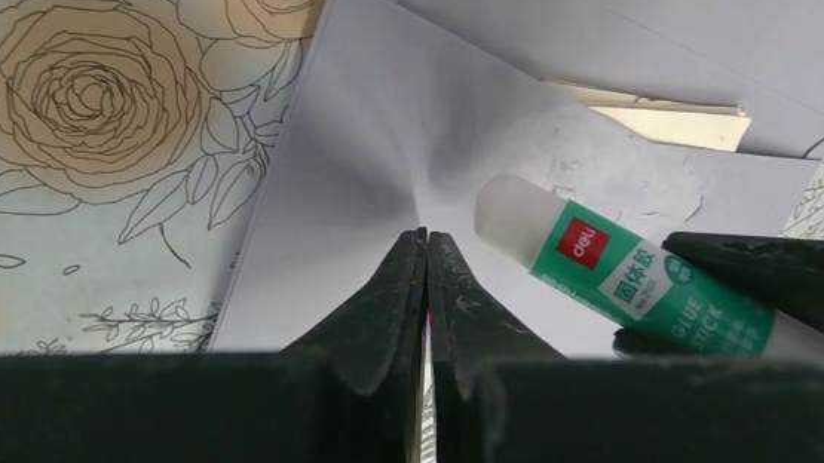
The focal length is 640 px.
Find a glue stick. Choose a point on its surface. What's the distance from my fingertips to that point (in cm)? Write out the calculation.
Where the fingertips would meet: pixel (427, 244), depth ≈ 14.9 cm
Glue stick: pixel (631, 282), depth ≈ 13.2 cm
Ahead = object depth - fingertip depth = 13.2 - 14.9 = -1.7 cm
Right of the fingertips ≈ 4.3 cm
Down from the fingertips ≈ 0.6 cm
Distance = sqrt(ahead^2 + right^2 + down^2) = sqrt((-1.7)^2 + 4.3^2 + 0.6^2) = 4.7 cm
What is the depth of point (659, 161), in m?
0.200
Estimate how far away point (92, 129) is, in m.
0.116
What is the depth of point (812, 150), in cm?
25.0
